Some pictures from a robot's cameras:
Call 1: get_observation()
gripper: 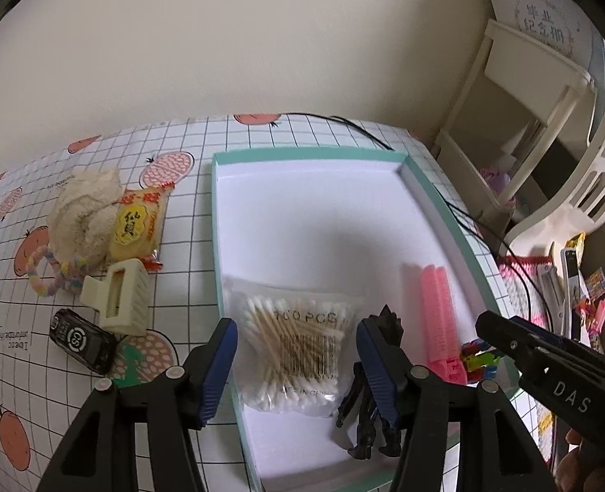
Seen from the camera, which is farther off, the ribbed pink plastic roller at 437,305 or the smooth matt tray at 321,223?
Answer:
The smooth matt tray.
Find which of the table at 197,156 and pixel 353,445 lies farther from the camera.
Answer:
The table at 197,156.
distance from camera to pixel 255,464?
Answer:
0.114 m.
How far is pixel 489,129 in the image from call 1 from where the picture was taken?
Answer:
0.411 m.
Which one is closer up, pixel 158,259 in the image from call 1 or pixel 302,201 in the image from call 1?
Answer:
Pixel 158,259 in the image from call 1.
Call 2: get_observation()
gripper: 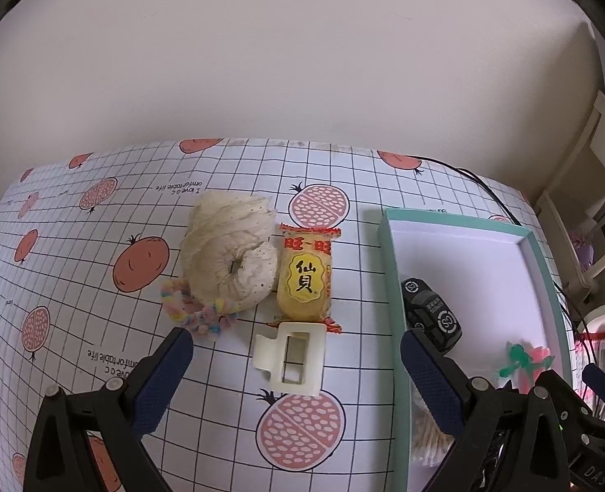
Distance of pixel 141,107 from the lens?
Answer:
0.322 m.
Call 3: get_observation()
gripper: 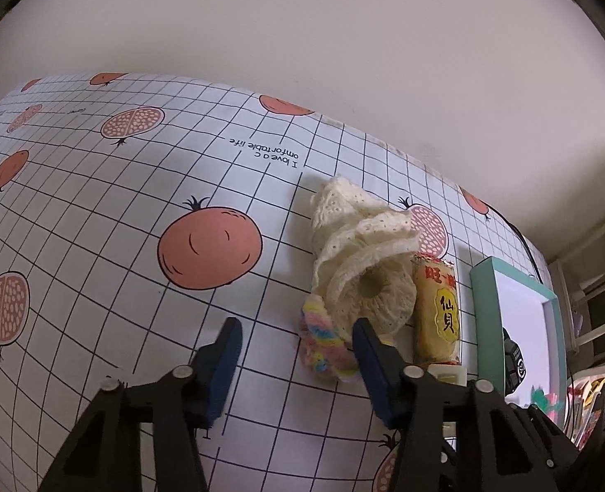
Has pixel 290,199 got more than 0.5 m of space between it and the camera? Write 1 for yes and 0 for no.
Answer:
0
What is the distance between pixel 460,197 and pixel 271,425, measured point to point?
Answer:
0.333 m.
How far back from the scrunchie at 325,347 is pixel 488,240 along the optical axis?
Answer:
0.145 m.
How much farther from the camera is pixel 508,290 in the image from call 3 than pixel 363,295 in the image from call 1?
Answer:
0.033 m.
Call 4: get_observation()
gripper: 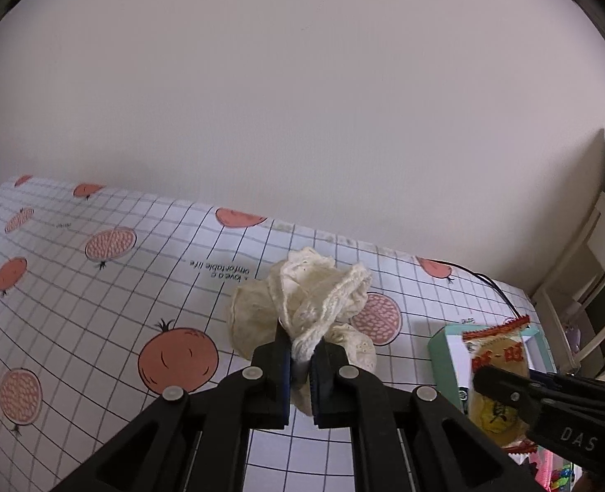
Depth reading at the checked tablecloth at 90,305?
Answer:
0.181 m.
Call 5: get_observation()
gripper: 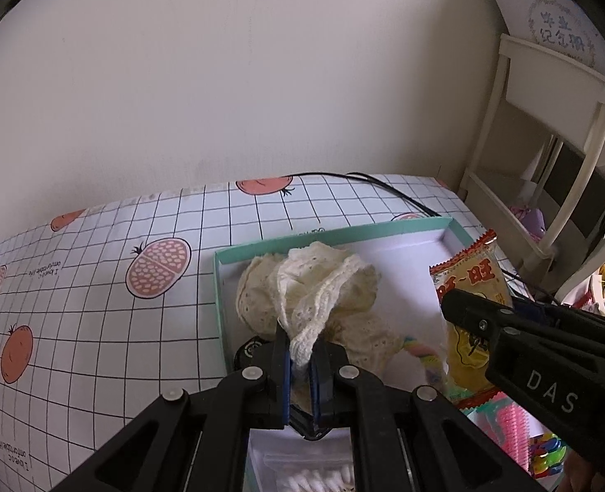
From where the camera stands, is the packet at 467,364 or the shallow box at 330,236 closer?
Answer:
The packet.
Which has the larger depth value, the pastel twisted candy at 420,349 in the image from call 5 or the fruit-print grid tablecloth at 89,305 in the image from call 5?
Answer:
The fruit-print grid tablecloth.
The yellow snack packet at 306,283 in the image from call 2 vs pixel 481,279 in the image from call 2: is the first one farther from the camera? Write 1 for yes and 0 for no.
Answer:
0
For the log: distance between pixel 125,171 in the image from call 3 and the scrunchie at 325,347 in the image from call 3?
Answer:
0.200 m.
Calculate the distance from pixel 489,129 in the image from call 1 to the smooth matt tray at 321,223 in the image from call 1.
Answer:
0.504 m.
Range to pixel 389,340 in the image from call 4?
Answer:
0.232 m.
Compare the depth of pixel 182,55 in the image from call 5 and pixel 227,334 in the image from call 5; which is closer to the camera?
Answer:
Pixel 227,334 in the image from call 5.
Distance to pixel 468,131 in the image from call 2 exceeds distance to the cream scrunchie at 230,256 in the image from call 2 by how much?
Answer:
0.107 m.
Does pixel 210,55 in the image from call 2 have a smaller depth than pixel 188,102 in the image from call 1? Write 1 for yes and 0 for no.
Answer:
1
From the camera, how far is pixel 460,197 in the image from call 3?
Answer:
0.291 m.
